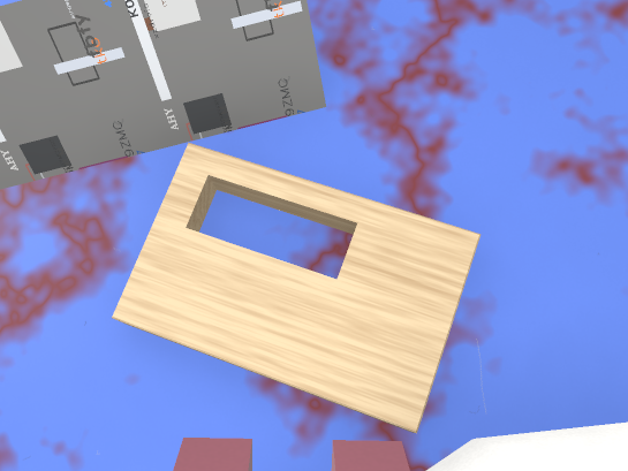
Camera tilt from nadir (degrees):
18
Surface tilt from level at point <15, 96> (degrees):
53
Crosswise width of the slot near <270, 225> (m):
0.02
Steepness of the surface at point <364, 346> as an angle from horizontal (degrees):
0
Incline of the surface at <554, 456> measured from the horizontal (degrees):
58
